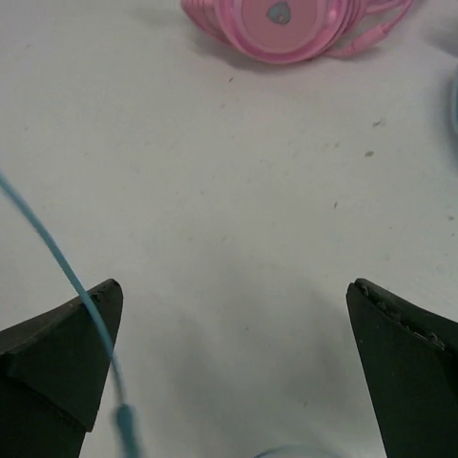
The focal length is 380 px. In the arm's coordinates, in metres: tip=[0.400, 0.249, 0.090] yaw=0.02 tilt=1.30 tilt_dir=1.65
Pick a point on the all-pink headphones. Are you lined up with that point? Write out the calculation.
All-pink headphones: at (271, 31)
Going straight down, the gripper lands at: (272, 335)
Error right in the picture ≈ 0.019 m
Error up in the picture ≈ 0.207 m
Picture right, in the arm's axes = (cos(yaw), sin(yaw)) = (cos(0.02), sin(0.02)) = (1.000, 0.020)
Picture up, in the arm's axes = (-sin(yaw), cos(yaw)) = (-0.020, 1.000)
Move = error right × picture right + error up × picture up = 0.019 × (1.000, 0.020) + 0.207 × (-0.020, 1.000) = (0.015, 0.207) m
Target = tip + move = (0.400, 0.249) + (0.015, 0.207) = (0.415, 0.456) m
Length of the move = √(0.015² + 0.207²) = 0.208 m
Lined up (within 0.02 m)? 0.208 ≥ 0.02, so no
